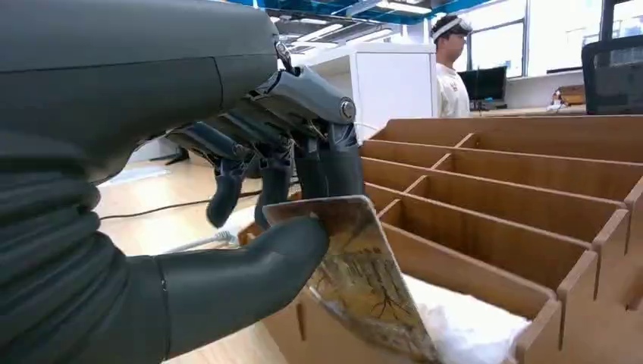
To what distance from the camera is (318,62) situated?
596 millimetres
